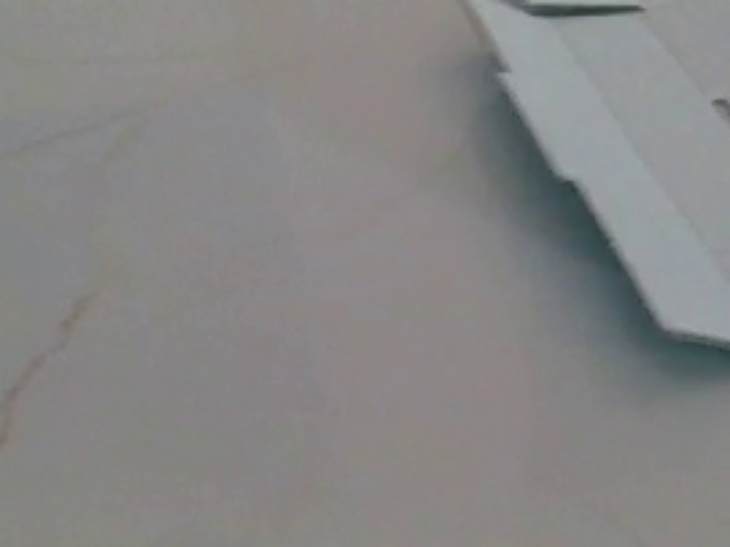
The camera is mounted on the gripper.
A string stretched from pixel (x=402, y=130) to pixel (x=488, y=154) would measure 2.4 cm.
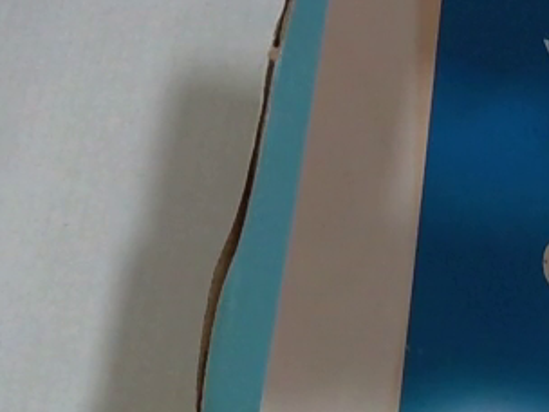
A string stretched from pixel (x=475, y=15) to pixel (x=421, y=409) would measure 24.1 cm.
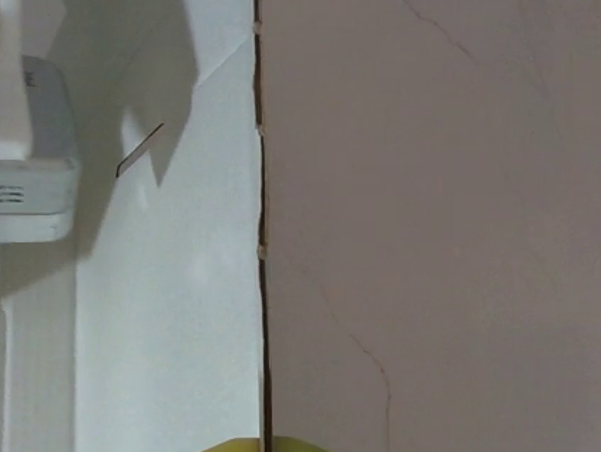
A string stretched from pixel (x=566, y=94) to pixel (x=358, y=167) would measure 19.9 cm.
